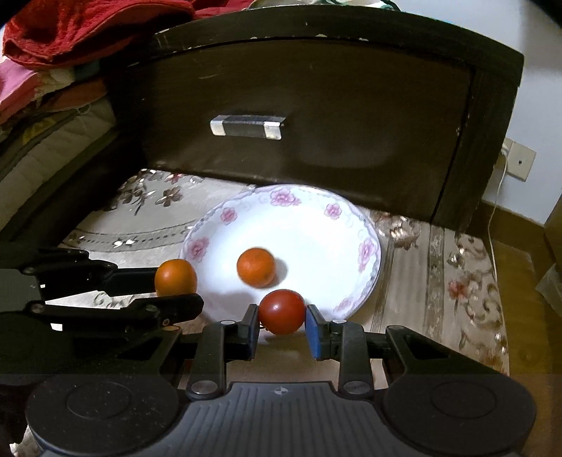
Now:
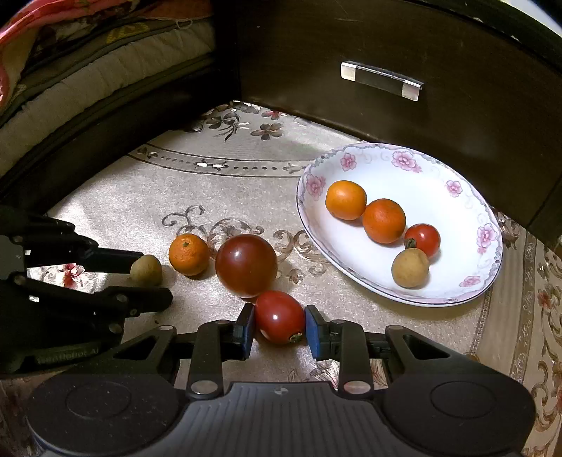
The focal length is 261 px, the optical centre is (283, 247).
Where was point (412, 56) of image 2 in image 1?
[269, 95]
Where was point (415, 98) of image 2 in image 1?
[278, 137]
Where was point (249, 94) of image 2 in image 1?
[154, 160]
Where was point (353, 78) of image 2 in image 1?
[223, 132]
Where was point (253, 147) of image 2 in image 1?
[157, 216]
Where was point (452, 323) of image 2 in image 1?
hidden
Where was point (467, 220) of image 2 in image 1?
[348, 240]
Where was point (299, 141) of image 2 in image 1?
[195, 200]
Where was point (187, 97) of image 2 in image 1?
[101, 176]
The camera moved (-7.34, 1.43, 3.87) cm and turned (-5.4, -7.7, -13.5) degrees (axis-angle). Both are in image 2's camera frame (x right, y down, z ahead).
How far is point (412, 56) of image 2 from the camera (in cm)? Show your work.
In image 1: (269, 95)
Lens distortion: too large to triangulate
Depth by eye ~ 18.5 cm
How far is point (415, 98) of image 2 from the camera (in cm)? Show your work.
In image 1: (278, 137)
Lens distortion: too large to triangulate
Depth by eye ~ 20.5 cm
